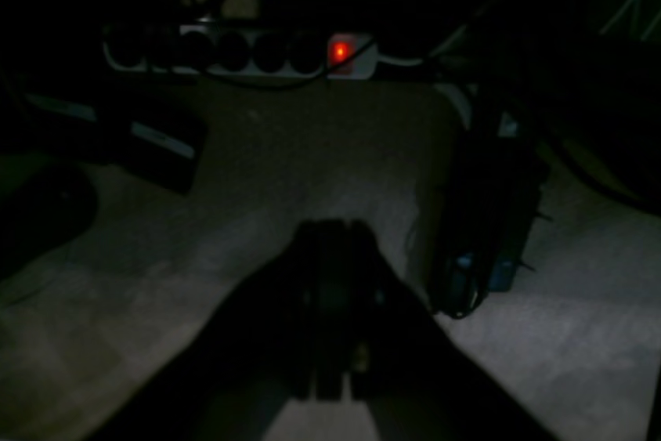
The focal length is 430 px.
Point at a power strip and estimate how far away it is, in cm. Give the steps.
Location: (241, 52)
Edge pixels: (102, 46), (378, 56)
Apparent size = sqrt((378 - 102)^2 + (56 - 46)^2) = 276 px
Real size: about 26.4 cm
Depth = focal length * real size / apparent size = 430 * 26.4 / 276 = 41.1 cm
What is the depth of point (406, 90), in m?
0.489
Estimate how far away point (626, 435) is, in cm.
77.3
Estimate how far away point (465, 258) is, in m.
0.528
